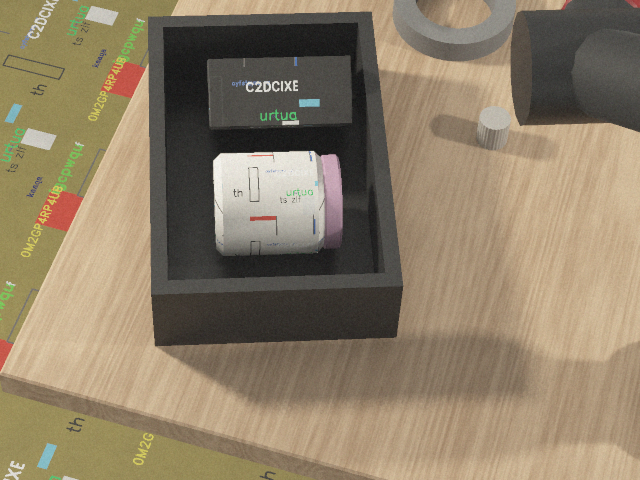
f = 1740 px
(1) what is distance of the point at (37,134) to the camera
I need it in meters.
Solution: 2.77 metres
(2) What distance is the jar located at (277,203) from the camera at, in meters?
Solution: 1.43 metres
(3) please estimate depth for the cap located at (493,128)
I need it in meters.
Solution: 1.55 metres
